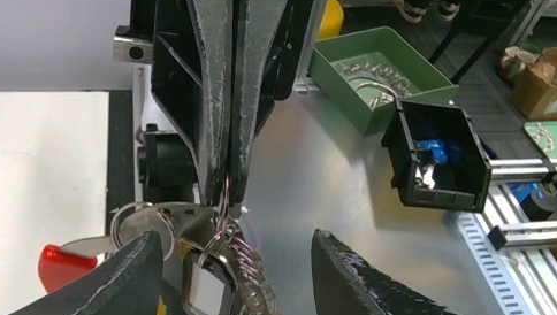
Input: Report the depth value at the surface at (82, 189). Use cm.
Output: 66.4 centimetres
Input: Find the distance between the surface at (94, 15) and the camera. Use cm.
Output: 76.4 centimetres
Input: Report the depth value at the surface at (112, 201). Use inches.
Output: 25.9 inches
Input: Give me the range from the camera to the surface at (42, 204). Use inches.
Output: 24.9 inches
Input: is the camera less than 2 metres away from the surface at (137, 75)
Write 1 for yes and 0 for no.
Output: 1
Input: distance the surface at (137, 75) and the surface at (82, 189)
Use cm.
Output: 25.5 centimetres
